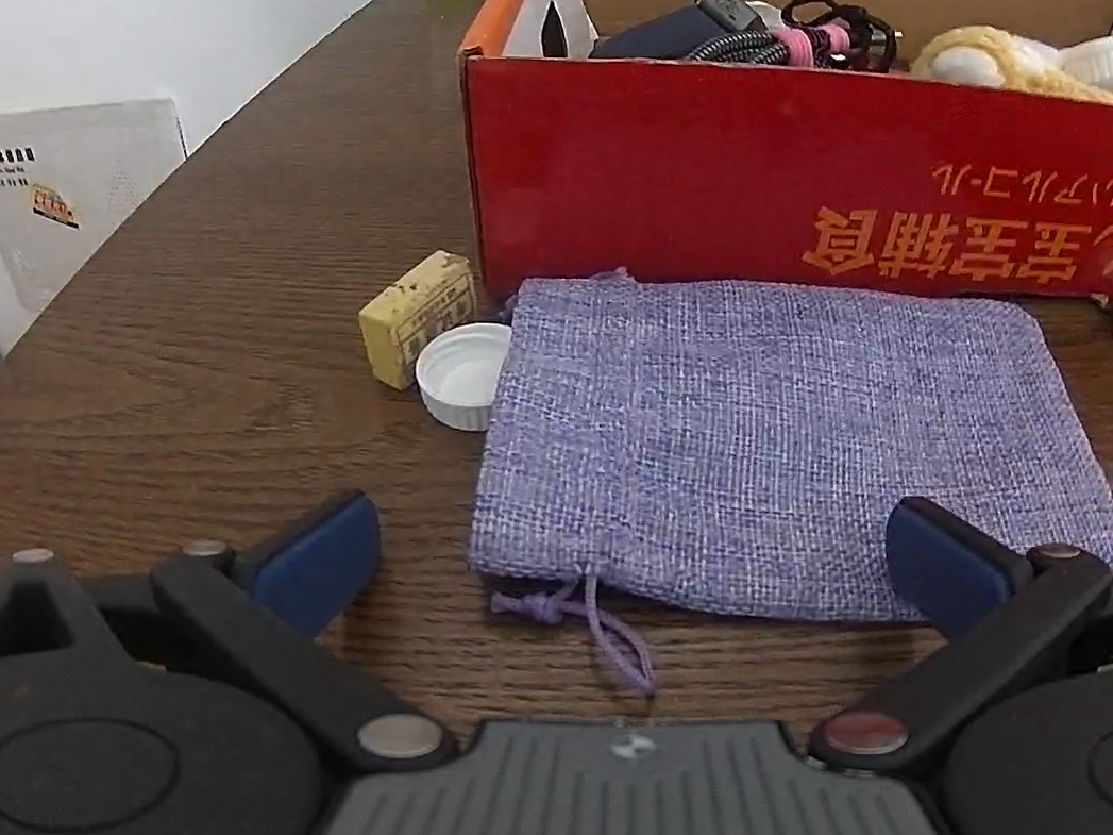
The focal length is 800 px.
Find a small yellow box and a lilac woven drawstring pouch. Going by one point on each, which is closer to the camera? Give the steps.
Small yellow box: pixel (426, 300), depth ≈ 18.6 cm
Lilac woven drawstring pouch: pixel (722, 449), depth ≈ 16.1 cm
Depths: 16.1 < 18.6
Closer to the camera: lilac woven drawstring pouch
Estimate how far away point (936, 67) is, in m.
0.253
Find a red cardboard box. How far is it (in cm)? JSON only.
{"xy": [656, 170], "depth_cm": 19.0}
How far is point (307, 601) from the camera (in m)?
0.109
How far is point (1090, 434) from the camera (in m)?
0.180
